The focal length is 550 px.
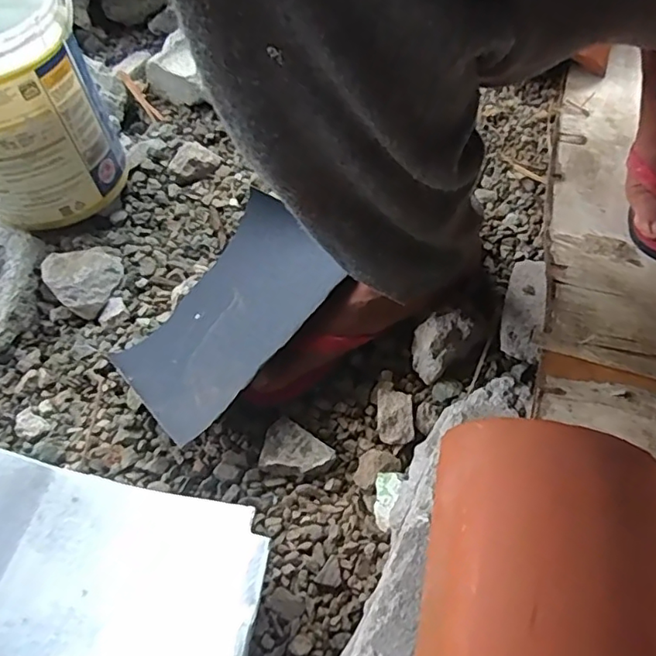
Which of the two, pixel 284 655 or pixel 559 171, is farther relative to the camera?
pixel 559 171

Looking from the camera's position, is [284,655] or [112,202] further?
[112,202]

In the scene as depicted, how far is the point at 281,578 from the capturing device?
1.412 ft

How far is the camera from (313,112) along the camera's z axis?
24.7 cm

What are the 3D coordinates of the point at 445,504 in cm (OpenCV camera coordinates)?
(6.8, 10.1, 31.6)

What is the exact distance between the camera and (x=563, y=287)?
0.449m

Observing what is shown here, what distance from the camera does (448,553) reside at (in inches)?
11.67

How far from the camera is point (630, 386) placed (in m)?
0.384

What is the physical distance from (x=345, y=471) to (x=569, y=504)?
0.236m

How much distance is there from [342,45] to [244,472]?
0.366 metres

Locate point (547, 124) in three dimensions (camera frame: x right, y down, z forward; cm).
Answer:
(26.5, -24.5, 65.1)

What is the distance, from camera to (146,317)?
0.576 metres

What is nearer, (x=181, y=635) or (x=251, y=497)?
(x=181, y=635)

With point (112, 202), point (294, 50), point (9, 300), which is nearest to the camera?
point (294, 50)

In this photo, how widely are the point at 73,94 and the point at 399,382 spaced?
1.404 feet

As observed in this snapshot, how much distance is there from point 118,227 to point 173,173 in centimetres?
9.5

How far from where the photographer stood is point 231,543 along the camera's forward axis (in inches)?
15.40

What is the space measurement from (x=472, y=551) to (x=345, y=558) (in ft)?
0.574

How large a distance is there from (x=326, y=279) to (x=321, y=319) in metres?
0.036

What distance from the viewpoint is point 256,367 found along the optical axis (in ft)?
1.516

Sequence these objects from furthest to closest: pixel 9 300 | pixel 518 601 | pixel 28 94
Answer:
pixel 9 300 > pixel 28 94 > pixel 518 601

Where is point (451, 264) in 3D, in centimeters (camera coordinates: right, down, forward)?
(10.5, -5.4, 46.3)

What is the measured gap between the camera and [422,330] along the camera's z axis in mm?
496
